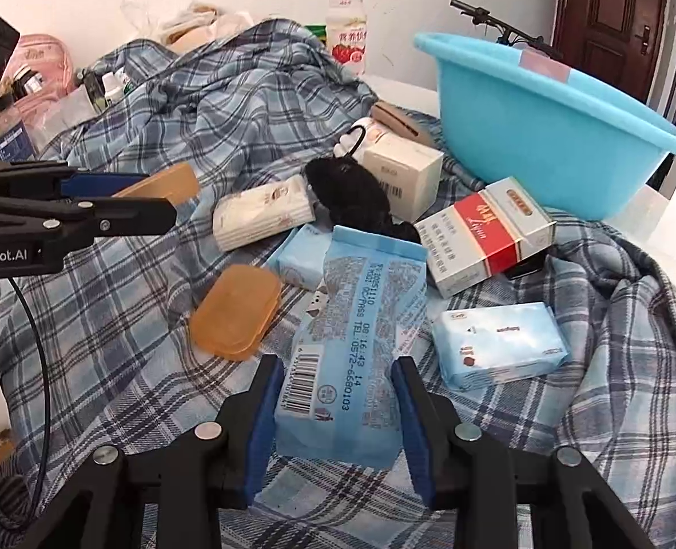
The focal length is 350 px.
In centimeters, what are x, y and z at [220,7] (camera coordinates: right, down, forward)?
(-28.4, -65.2, 63.9)

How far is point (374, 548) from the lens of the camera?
0.107m

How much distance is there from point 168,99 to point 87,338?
1.116ft

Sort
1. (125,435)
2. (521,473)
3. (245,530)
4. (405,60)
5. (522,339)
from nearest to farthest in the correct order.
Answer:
(521,473)
(245,530)
(125,435)
(522,339)
(405,60)

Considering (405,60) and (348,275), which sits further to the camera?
(405,60)

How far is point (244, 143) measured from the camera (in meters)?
0.300

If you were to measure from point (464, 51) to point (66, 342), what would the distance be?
358mm

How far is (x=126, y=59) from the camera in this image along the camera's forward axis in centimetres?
45.1

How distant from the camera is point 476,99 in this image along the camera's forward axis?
0.235 m

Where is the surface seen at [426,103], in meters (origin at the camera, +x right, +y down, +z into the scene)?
(0.136, -0.261, 0.481)

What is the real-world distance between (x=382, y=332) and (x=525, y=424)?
121mm

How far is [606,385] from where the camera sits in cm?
14.3

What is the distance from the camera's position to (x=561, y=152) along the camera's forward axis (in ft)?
0.688

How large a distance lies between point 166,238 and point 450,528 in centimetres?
28.5

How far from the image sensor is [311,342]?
10.9 cm

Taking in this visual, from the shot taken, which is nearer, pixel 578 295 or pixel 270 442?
pixel 270 442

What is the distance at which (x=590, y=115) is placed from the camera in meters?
0.171
